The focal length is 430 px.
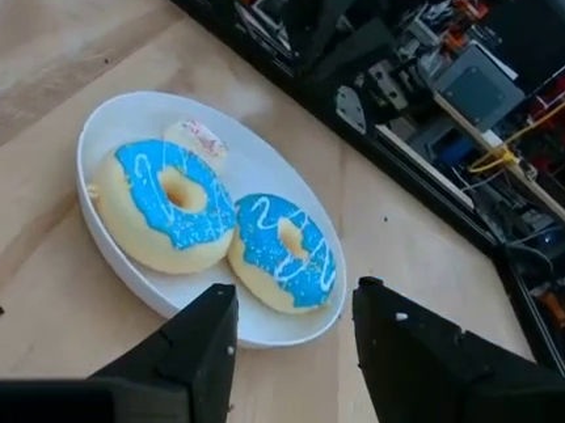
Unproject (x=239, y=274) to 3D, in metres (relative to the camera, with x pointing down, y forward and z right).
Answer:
(0.035, 0.239, -0.025)

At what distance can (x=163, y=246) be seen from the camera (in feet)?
0.642

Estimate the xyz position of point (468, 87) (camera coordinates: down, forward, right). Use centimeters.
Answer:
(-54.2, 192.3, 80.6)

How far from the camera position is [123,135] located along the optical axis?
0.834 ft

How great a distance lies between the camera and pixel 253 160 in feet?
1.077

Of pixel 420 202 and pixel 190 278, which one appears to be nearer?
pixel 190 278

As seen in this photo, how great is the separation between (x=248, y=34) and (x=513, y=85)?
1.752 m

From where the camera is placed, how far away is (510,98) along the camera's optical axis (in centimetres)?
190.7

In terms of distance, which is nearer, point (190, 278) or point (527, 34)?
point (190, 278)

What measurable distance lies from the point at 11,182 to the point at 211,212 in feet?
0.324

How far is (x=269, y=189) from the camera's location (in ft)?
1.050

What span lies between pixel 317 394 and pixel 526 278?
1.643ft

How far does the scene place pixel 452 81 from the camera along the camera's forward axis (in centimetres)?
193.0

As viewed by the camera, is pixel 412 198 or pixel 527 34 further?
pixel 527 34

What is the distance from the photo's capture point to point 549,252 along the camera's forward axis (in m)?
2.652

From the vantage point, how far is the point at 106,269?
202 mm

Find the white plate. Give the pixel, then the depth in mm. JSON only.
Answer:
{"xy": [95, 140], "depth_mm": 231}

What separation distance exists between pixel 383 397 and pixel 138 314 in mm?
143
